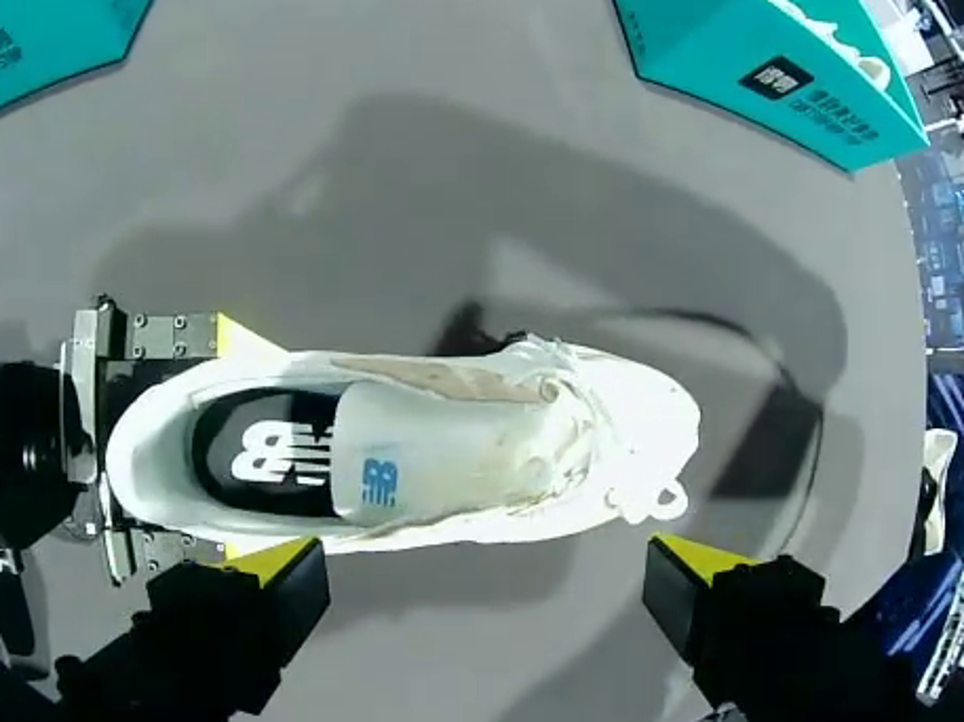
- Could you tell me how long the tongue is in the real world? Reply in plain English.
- It comes to about 8.7 centimetres.
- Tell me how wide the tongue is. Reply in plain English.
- About 4.5 centimetres, judging by the image.
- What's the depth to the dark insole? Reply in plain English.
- Around 18.4 centimetres.
